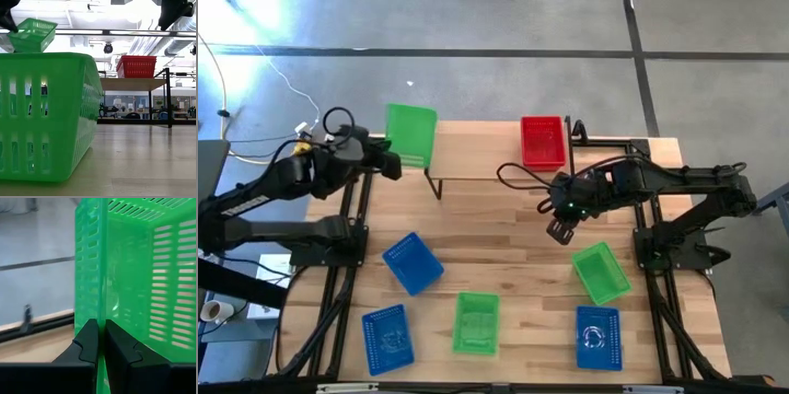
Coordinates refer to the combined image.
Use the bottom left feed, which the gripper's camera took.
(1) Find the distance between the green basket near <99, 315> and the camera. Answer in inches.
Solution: around 3.9 in
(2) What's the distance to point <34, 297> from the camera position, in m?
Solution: around 1.520 m
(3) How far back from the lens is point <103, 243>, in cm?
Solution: around 10.1 cm
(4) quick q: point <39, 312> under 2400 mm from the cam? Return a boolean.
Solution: true
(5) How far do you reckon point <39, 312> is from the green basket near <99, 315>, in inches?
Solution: around 55.6 in
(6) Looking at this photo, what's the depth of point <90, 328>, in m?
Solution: around 0.090 m
